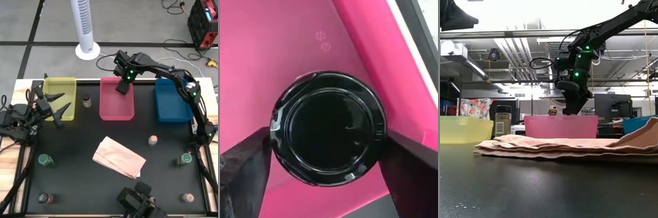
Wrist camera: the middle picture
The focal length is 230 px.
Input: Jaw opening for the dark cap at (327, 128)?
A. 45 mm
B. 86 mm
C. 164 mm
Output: A
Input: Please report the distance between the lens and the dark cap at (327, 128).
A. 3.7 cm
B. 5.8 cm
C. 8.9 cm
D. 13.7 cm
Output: C
